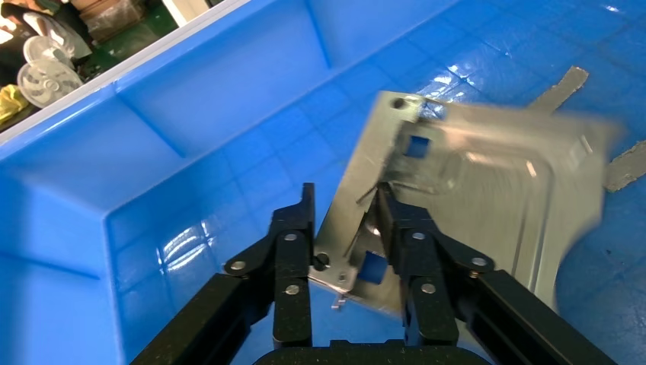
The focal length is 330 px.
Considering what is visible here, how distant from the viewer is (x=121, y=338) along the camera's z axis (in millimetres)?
225

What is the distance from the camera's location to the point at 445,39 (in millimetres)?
275

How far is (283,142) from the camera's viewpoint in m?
0.27

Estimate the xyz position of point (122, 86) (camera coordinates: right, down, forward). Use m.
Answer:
(-0.134, -0.067, 0.219)

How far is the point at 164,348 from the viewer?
7.8cm

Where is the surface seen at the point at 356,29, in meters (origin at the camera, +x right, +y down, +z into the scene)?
(0.027, -0.128, 0.268)

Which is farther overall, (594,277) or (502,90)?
(502,90)

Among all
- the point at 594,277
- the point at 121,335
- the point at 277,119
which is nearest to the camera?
the point at 594,277

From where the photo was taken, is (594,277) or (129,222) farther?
(129,222)

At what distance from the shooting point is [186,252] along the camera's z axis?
24.4cm

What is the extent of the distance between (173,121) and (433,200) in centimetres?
19.8

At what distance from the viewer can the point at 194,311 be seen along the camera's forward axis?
90mm

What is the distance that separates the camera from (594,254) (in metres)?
0.17

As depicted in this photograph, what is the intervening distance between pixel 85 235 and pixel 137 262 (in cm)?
5.0

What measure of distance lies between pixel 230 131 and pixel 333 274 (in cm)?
17.5

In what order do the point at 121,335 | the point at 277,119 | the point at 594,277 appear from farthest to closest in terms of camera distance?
the point at 277,119
the point at 121,335
the point at 594,277

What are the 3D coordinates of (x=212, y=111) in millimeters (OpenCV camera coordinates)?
(-88, -60, 262)

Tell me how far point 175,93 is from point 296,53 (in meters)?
0.10

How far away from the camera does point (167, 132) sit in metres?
0.26

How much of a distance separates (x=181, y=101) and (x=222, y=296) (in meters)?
0.19

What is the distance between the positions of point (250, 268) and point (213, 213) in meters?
0.16

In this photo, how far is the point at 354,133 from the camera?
9.97 inches
